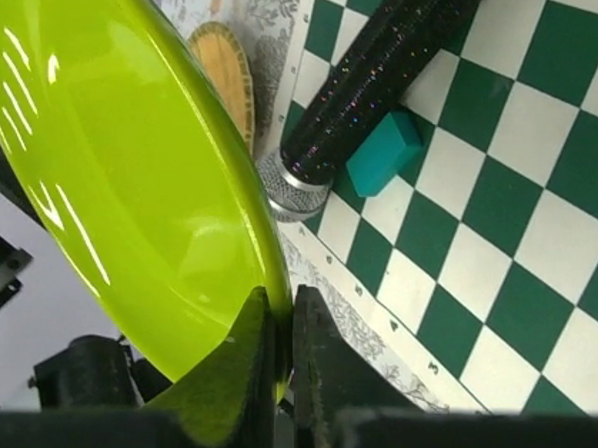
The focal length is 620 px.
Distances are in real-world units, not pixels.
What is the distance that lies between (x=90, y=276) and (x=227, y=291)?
0.248ft

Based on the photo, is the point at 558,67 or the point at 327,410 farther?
the point at 558,67

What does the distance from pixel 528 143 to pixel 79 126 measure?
19.4 cm

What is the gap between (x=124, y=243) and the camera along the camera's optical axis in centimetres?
21.3

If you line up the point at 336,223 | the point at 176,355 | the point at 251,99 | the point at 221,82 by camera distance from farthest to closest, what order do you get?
the point at 221,82 → the point at 251,99 → the point at 336,223 → the point at 176,355

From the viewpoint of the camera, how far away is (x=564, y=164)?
0.871 feet

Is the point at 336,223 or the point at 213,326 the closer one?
the point at 213,326

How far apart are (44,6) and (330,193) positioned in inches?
10.44

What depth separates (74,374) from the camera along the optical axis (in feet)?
1.658

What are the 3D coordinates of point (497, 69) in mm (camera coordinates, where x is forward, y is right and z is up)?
(294, 94, 74)

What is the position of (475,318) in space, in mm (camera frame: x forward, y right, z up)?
(310, 88, -47)

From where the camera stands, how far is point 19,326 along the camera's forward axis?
0.796m

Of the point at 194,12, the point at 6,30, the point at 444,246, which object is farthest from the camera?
the point at 194,12

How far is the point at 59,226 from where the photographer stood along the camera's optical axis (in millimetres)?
226

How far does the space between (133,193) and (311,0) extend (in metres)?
0.280

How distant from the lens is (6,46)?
7.39 inches

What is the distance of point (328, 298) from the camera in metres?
0.422

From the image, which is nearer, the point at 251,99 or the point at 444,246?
the point at 444,246

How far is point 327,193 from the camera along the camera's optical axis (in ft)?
1.334

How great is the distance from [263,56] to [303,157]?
157mm

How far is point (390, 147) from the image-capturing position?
1.123 ft

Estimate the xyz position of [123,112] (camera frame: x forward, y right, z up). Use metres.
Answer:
(0.174, -0.050, 0.032)

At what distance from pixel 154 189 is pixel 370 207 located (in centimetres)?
21.1
